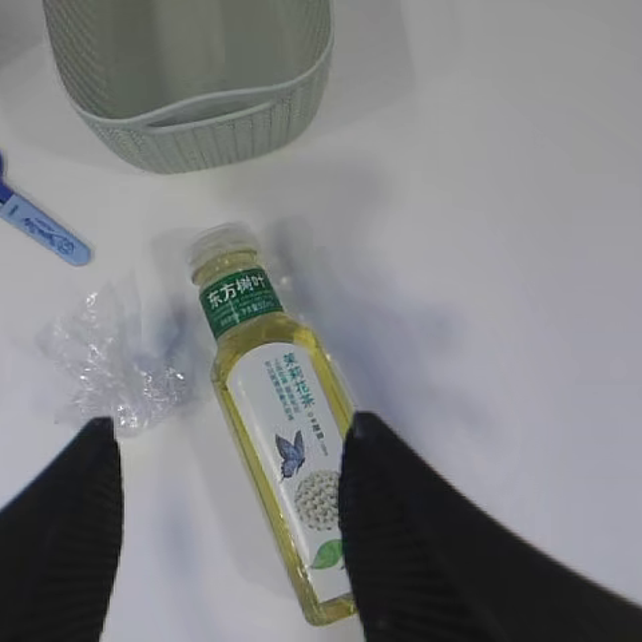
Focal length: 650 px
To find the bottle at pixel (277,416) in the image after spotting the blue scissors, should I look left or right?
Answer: Right
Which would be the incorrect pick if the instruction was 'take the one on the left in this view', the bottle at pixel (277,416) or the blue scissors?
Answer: The bottle
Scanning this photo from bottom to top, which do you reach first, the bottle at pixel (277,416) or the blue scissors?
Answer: The bottle
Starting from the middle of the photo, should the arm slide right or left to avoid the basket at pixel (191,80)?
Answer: Right
